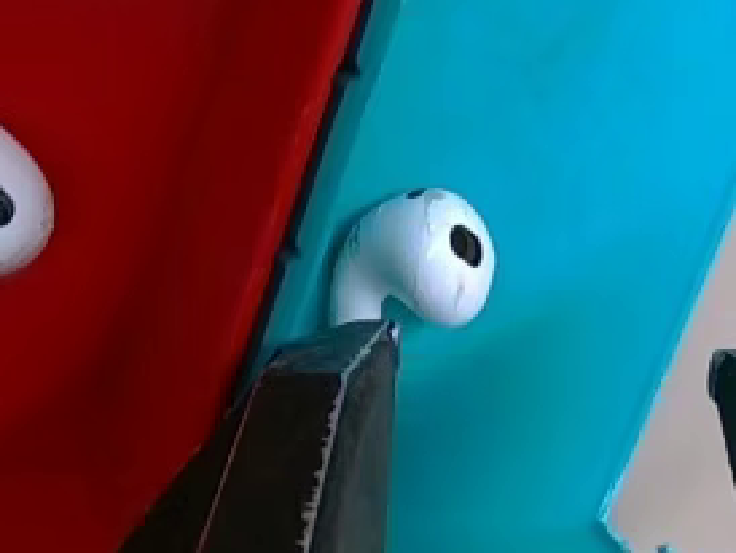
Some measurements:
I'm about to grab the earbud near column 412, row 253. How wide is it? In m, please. 0.017
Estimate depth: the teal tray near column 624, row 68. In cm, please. 13.0
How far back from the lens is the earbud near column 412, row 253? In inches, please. 4.4
